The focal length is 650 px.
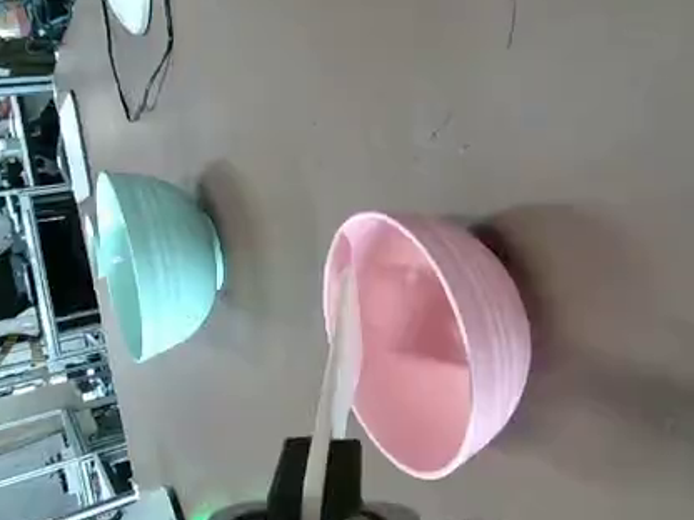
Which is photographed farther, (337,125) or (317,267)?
(317,267)

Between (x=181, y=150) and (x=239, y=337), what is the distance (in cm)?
23.6

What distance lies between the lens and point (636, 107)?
8.62 inches

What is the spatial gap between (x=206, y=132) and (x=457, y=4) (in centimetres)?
41.8

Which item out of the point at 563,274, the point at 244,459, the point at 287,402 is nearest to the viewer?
the point at 563,274

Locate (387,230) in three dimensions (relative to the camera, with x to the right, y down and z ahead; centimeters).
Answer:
(1.9, -1.4, 29.7)

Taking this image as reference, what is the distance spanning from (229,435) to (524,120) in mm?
642

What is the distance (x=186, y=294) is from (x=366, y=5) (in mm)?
359

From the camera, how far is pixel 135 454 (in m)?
1.690

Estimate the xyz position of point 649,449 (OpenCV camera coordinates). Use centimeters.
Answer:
(11.4, 7.2, 24.2)

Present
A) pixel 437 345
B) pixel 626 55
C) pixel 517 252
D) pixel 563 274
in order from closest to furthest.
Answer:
pixel 626 55 → pixel 563 274 → pixel 517 252 → pixel 437 345

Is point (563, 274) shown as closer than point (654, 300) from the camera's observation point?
No

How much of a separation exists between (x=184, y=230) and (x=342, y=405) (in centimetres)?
49.1

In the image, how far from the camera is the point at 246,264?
623 mm

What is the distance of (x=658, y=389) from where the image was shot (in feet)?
0.765

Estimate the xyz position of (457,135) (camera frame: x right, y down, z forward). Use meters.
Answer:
(0.053, -0.060, 0.306)

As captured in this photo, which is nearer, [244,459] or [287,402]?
[287,402]

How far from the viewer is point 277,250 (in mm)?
539

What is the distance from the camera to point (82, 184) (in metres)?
1.538

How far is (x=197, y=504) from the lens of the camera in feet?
3.467

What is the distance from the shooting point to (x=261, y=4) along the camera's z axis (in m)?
0.477

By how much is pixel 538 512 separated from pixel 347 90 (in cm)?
25.4

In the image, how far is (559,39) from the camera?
0.242 m
